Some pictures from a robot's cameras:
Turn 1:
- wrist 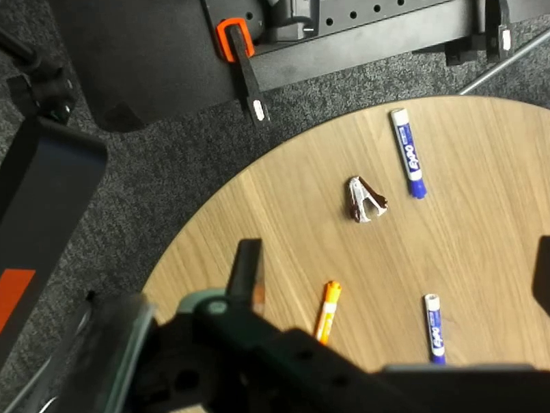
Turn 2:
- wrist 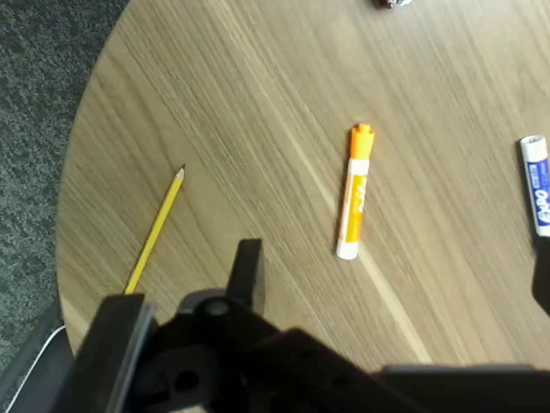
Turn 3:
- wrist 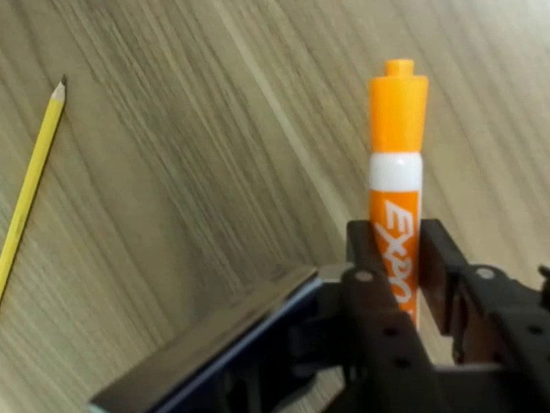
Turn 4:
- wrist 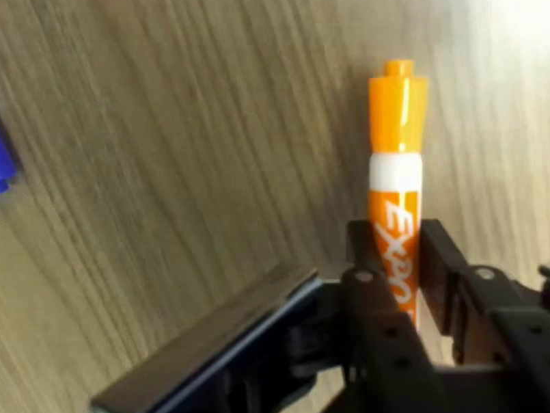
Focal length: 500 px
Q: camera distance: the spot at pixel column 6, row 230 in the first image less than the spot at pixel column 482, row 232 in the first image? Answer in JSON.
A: {"result": true}
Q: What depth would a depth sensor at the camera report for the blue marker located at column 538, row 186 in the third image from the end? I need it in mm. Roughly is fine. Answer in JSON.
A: {"result_mm": 409}
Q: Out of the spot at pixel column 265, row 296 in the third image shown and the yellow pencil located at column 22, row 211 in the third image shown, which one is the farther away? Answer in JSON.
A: {"result": "yellow pencil located at column 22, row 211 in the third image shown"}
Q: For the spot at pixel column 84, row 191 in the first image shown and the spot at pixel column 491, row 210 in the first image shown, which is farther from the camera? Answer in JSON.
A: {"result": "spot at pixel column 491, row 210 in the first image shown"}
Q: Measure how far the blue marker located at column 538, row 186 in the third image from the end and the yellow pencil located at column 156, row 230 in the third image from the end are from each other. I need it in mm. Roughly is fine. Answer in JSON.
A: {"result_mm": 331}
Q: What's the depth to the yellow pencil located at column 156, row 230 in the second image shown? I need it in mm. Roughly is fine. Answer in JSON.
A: {"result_mm": 447}
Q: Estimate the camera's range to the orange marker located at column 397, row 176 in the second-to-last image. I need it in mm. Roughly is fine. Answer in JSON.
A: {"result_mm": 162}
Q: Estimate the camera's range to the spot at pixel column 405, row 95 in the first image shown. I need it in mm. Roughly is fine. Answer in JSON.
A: {"result_mm": 1383}
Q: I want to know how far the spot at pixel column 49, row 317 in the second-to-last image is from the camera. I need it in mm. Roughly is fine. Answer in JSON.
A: {"result_mm": 315}
